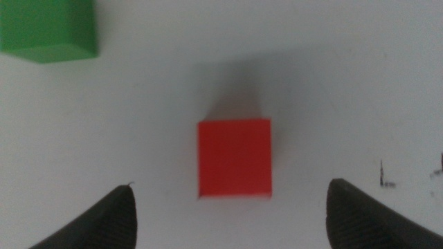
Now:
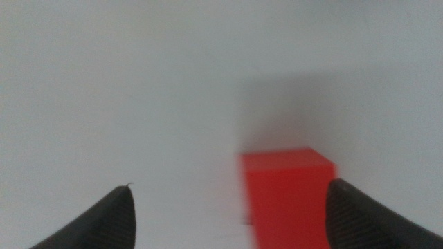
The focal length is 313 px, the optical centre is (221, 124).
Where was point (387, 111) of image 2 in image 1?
out of view
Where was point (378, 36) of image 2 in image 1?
out of view
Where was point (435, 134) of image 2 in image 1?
out of view
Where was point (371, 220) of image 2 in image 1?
on the gripper
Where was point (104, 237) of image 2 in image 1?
on the gripper
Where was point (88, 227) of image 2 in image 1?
on the gripper
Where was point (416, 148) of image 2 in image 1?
out of view
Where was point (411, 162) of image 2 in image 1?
out of view
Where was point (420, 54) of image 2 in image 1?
out of view
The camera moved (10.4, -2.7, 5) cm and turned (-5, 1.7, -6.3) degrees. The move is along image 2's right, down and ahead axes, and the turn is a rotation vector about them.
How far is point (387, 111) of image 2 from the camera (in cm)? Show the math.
Match in image 1: out of view, so can't triangulate
Depth ≈ 21.3 cm
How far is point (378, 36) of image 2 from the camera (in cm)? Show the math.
Match in image 1: out of view, so can't triangulate
Depth ≈ 20.7 cm
